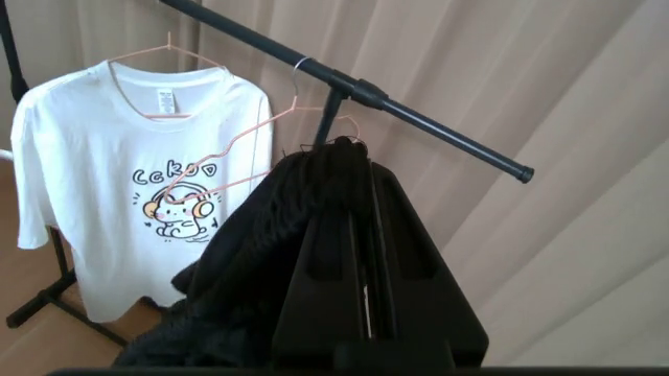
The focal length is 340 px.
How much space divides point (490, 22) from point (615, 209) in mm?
450

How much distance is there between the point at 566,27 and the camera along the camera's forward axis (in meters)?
0.56

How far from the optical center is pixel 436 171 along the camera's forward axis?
2.607 feet

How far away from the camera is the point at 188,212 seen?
0.82m

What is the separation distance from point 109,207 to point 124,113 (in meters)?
0.23

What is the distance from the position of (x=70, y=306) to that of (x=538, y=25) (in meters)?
1.64

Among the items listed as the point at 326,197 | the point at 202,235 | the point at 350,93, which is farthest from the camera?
the point at 202,235

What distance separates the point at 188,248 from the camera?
2.943ft

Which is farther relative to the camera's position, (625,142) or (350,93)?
(625,142)

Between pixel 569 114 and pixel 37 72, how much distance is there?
1.47 meters

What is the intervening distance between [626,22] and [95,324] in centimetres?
166.8

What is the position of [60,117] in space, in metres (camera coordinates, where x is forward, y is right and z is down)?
(0.545, -0.442, -0.113)

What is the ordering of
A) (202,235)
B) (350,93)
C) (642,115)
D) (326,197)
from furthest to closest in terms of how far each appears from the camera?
(202,235) > (642,115) > (350,93) > (326,197)

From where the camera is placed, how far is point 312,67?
19.39 inches

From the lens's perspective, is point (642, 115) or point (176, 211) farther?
point (176, 211)

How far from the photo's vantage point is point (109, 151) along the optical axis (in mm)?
636

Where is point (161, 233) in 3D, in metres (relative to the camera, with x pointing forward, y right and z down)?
(0.842, -0.426, 0.114)

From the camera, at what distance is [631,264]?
2.388 feet

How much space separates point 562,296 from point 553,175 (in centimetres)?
36.2

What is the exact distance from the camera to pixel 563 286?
0.83m

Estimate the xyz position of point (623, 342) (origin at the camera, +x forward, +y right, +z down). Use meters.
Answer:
(0.854, 0.737, 0.394)

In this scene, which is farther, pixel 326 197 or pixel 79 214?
pixel 79 214

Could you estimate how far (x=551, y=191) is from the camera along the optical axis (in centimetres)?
70.3
